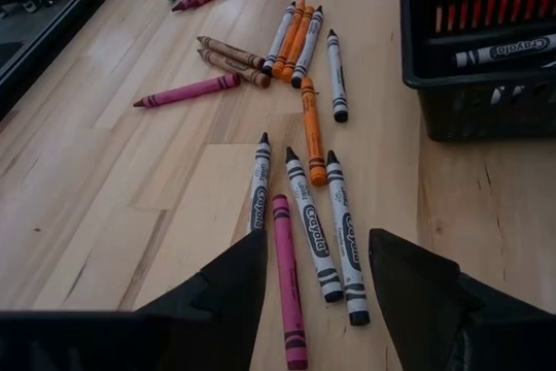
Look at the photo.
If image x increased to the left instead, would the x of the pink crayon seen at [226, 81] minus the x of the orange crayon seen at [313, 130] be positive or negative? positive
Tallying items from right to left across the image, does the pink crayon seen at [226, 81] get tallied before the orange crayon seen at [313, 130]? no
